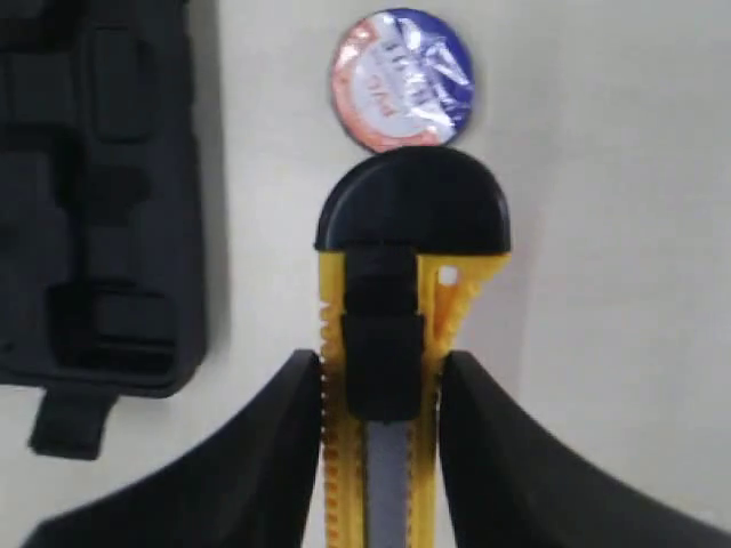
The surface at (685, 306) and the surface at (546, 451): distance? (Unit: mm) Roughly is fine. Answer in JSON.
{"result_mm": 173}
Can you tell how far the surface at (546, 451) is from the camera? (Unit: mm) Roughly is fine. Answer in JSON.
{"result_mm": 78}
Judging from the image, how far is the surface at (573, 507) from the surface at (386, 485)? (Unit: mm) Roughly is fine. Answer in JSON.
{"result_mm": 66}
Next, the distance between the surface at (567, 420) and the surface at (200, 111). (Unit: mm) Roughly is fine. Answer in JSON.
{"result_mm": 196}
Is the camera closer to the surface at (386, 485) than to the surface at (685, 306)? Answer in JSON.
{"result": true}
